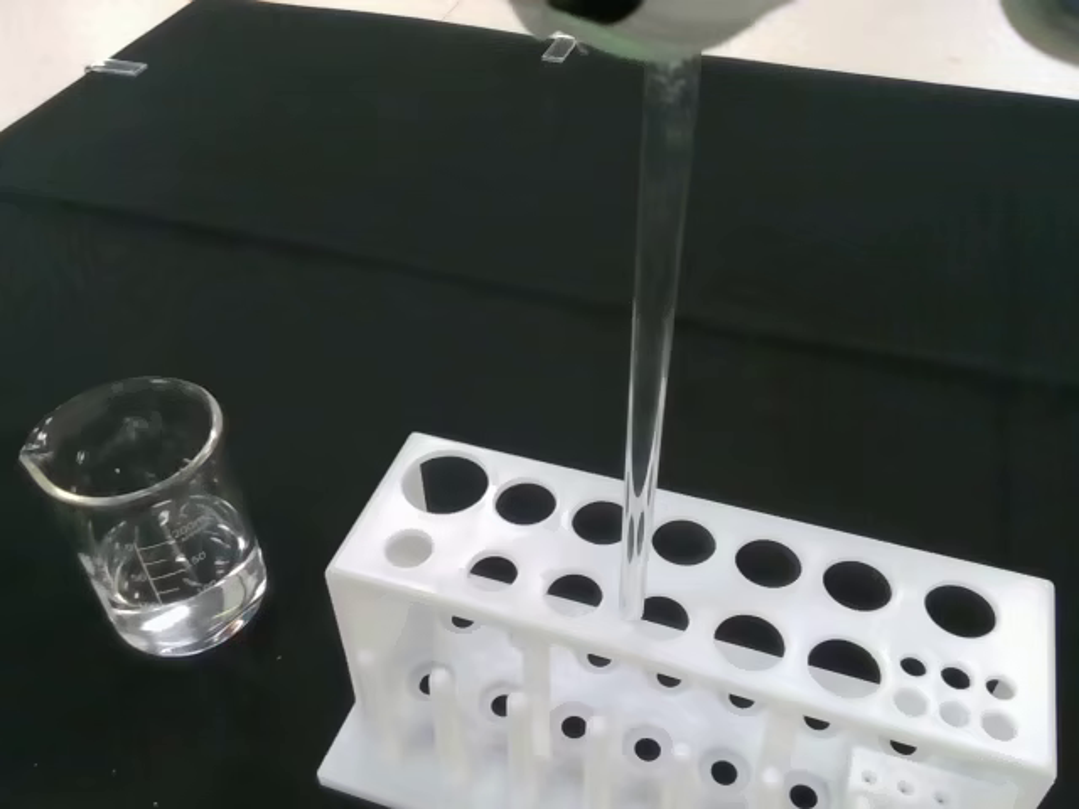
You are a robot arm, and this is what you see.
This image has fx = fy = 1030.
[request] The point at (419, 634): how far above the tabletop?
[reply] about 0.9 in
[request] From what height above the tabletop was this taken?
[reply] about 14.2 in
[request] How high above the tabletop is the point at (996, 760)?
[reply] about 3.4 in
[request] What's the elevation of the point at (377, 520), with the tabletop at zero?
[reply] about 3.4 in
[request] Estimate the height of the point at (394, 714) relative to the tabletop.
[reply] about 0.9 in
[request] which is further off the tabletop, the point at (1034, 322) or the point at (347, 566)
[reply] the point at (347, 566)
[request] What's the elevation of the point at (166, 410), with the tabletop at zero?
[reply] about 3.2 in
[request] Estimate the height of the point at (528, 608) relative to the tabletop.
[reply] about 3.5 in
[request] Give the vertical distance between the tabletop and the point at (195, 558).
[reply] about 2.0 in
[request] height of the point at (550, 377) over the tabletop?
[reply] about 0.0 in
